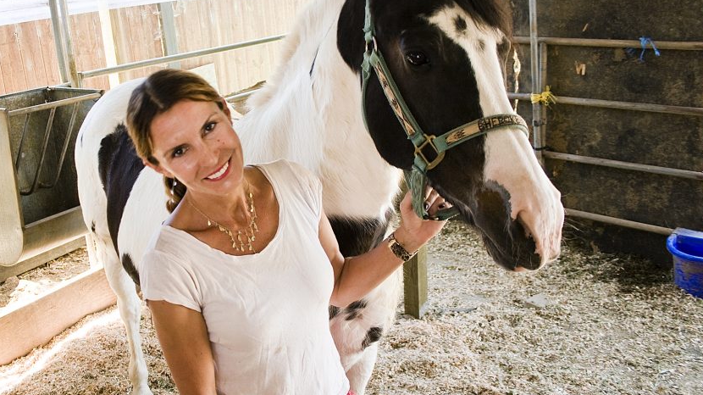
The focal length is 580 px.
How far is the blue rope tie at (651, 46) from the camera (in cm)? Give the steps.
Edge pixels: (642, 36), (642, 61)
Physical span ≈ 13.4 cm
Span in pixels = 61 - 36 = 25 px
Distance = focal length × physical span / span in pixels = 580 × 13.4 / 25 = 310.9 cm
